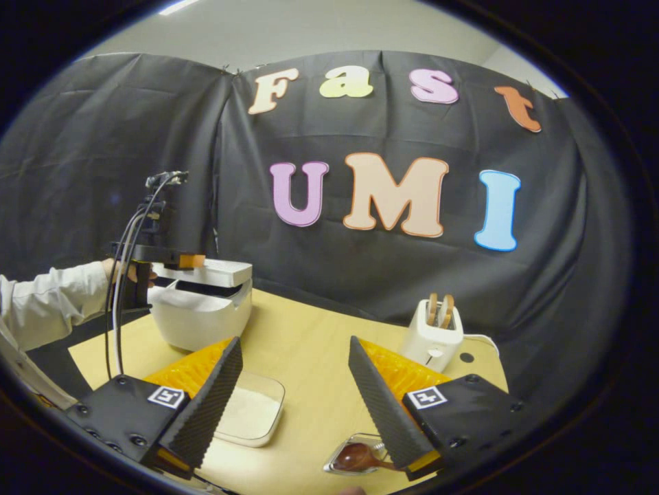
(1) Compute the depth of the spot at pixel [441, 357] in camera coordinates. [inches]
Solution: 15.7
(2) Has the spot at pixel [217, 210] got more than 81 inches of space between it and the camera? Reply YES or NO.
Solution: NO
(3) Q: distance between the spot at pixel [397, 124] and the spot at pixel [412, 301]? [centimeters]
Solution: 74.8
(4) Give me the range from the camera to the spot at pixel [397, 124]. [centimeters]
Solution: 65.5
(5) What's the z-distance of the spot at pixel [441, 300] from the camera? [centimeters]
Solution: 72.8
